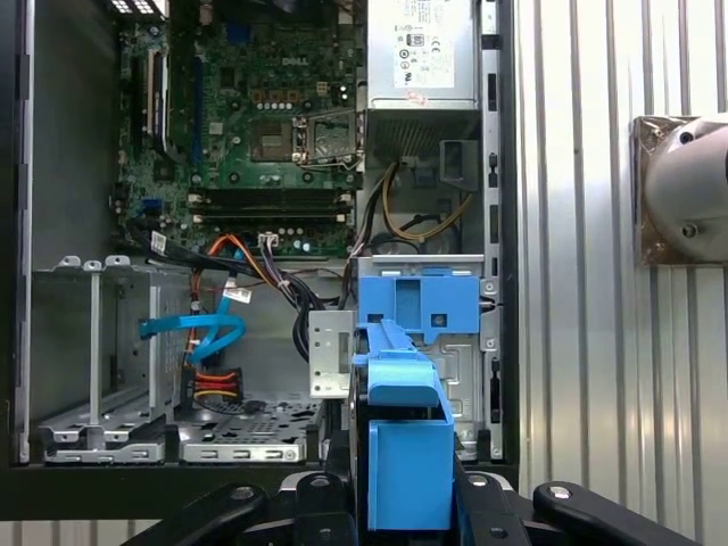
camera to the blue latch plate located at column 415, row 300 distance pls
~30.7 cm
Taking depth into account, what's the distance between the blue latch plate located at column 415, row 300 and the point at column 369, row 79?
~16.1 cm
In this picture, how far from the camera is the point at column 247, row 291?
~41.5 cm
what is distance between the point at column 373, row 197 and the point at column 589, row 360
~28.6 cm
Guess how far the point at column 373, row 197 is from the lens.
~45.2 cm
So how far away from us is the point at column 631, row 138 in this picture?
~48.2 cm
